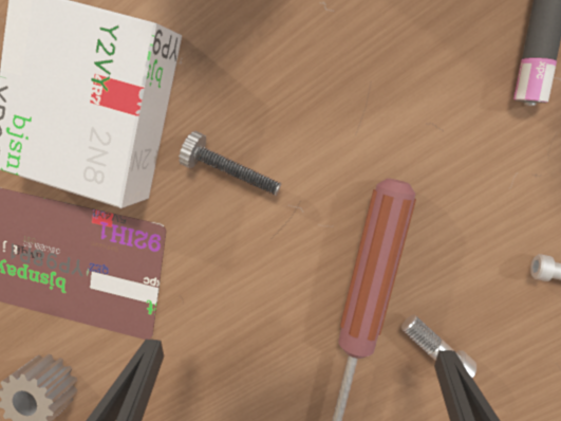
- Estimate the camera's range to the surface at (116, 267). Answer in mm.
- Roughly 194 millimeters
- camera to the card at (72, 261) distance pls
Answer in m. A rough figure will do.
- Roughly 0.20 meters
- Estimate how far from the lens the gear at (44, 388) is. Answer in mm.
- Roughly 194 millimeters
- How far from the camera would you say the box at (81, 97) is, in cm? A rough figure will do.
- Roughly 16 centimeters
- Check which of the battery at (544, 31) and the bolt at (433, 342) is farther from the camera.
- The bolt
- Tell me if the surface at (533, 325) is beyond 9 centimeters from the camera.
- Yes
